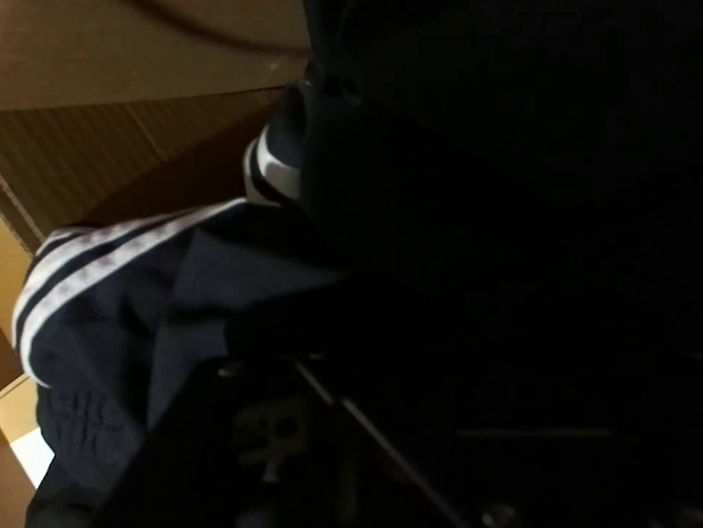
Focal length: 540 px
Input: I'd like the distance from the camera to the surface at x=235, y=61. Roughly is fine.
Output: It's about 27 cm away.
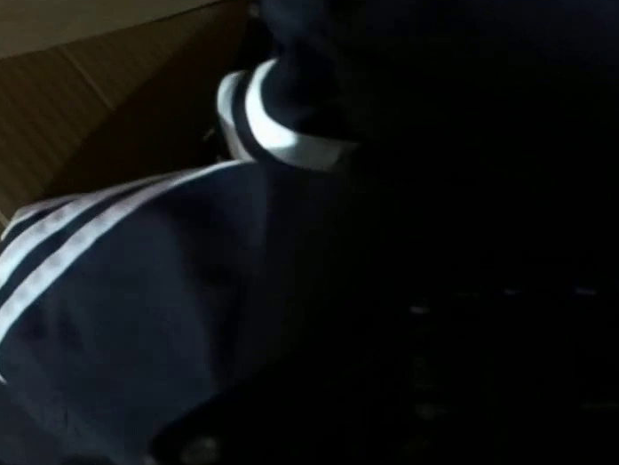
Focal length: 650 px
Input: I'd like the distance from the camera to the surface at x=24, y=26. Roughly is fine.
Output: It's about 24 cm away.
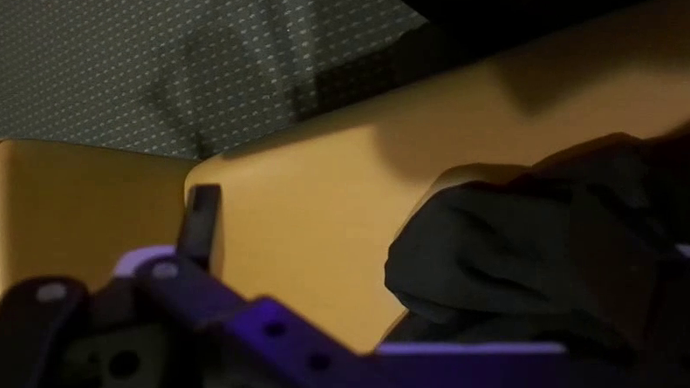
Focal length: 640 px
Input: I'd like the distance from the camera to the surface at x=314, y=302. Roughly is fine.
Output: It's about 65 cm away.
